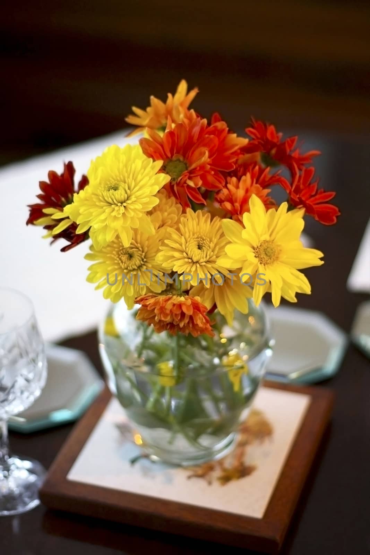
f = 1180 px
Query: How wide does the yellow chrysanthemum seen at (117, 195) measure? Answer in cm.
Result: 7.4
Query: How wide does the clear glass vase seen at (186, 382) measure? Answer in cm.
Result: 13.9
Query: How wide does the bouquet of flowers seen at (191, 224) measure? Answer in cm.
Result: 23.9
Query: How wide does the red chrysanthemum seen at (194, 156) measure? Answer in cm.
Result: 7.9
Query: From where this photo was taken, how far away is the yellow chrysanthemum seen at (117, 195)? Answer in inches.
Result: 34.8
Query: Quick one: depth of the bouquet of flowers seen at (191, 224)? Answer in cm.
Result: 90.5
